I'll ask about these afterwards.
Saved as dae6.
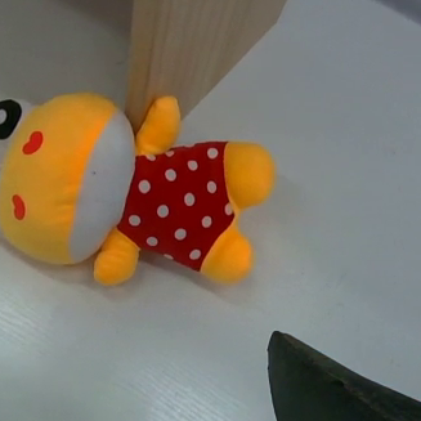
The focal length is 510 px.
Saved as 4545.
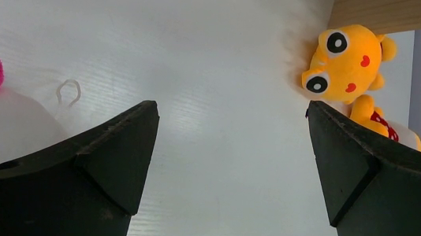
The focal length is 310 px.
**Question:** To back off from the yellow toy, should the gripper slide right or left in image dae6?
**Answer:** right

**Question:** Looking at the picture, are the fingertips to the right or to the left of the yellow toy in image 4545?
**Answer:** left

